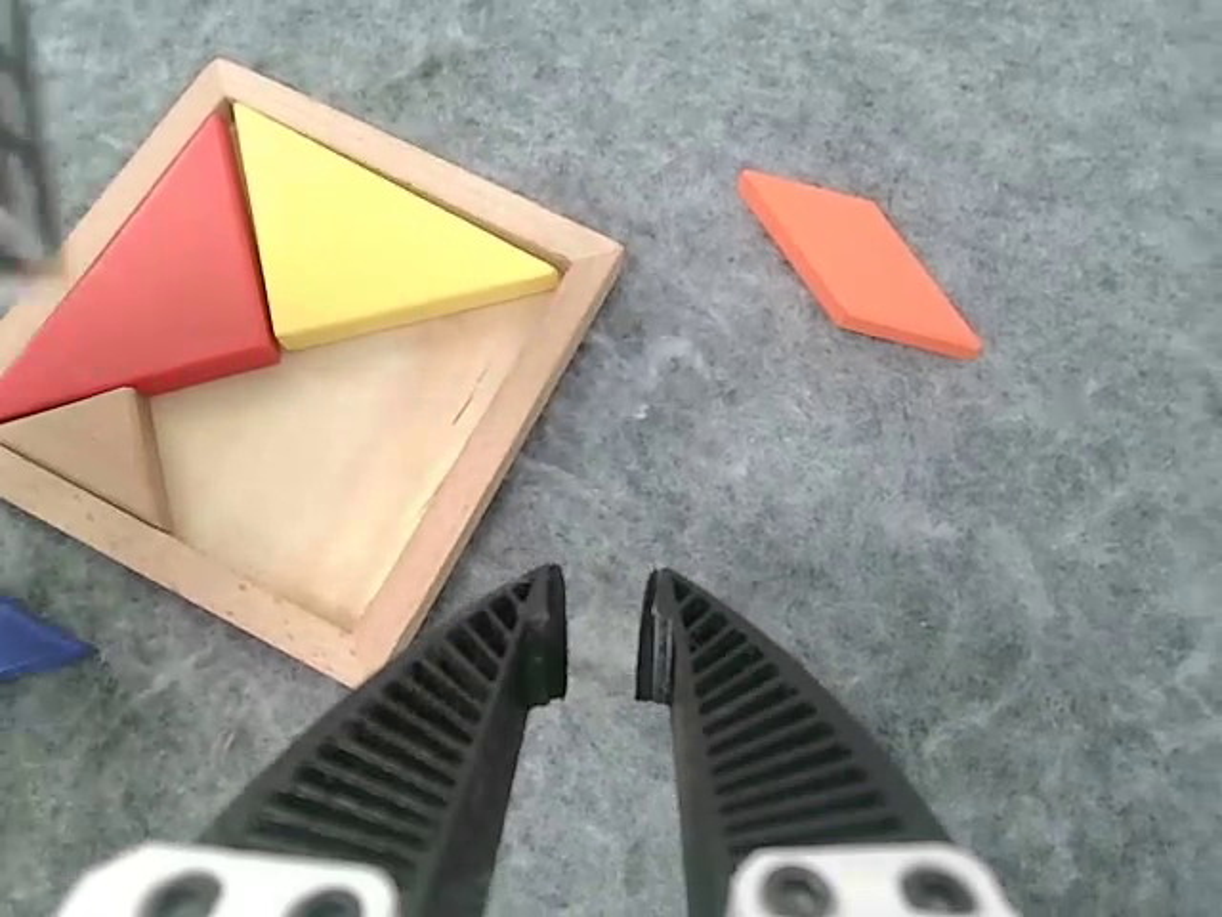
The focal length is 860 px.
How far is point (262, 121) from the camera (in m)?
0.225
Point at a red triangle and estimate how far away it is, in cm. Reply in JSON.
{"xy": [153, 304], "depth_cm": 20.8}
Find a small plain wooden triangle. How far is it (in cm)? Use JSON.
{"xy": [86, 447], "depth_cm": 19.8}
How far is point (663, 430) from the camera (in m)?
0.212
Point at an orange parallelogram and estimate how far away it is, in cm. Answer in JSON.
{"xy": [860, 270], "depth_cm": 22.1}
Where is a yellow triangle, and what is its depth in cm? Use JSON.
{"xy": [361, 239], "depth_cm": 21.5}
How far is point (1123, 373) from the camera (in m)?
0.222
